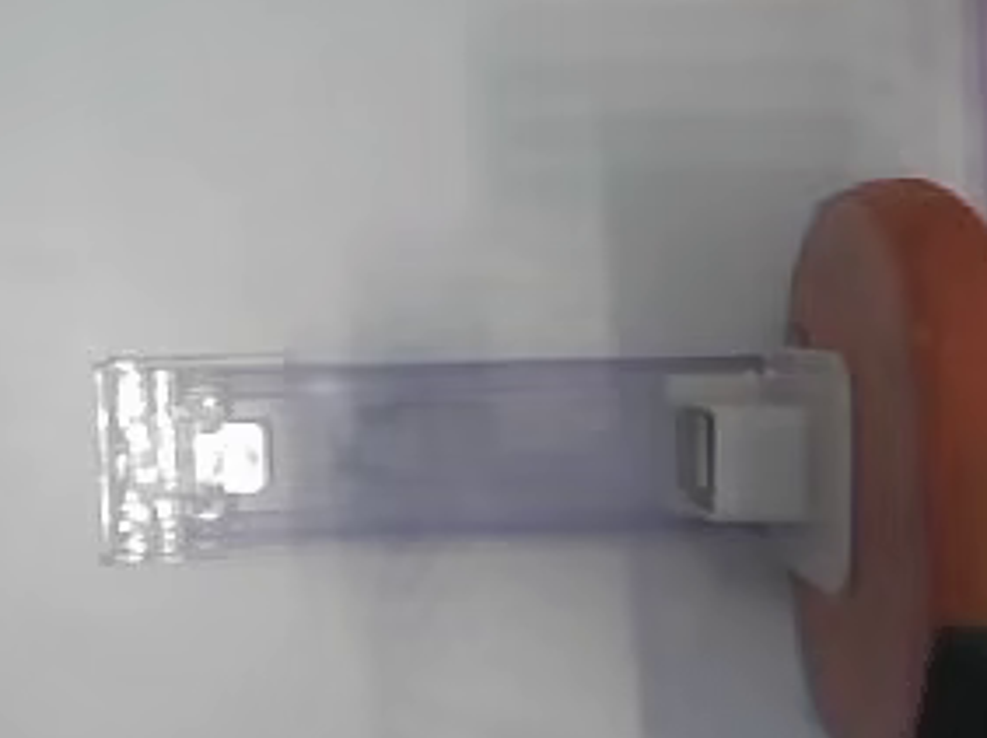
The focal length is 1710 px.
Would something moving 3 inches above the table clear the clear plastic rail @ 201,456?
Yep
